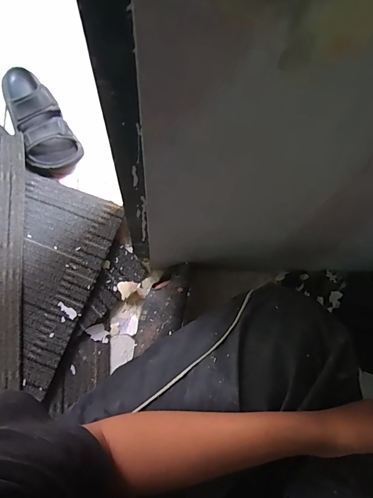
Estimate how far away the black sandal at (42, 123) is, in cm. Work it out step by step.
Opposite edges: (7, 71), (67, 176)
True size ≈ 24.2 cm
Size in the image = √((67 - 7)² + (176 - 71)²) = 121 px
Focal length ≈ 340 px
Distance from the camera = focal length · true size / size in the image = 340 · 24.2 / 121 = 68.0 cm
